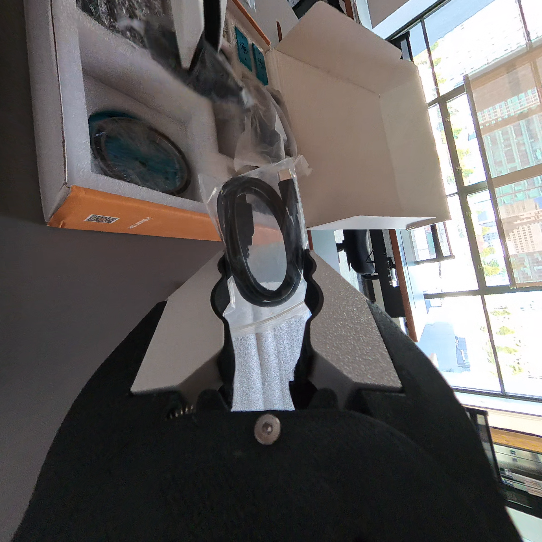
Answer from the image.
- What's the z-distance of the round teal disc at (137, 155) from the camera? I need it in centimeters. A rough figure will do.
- 24 centimeters or so.
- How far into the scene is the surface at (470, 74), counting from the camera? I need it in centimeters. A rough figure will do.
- 271 centimeters from the camera.
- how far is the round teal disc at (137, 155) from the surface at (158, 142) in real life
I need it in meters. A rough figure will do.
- It comes to 0.03 meters.
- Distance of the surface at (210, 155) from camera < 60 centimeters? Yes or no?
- yes
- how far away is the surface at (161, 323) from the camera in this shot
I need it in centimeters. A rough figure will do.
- It's roughly 8 centimeters from the lens.
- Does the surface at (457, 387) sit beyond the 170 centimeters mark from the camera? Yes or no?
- yes
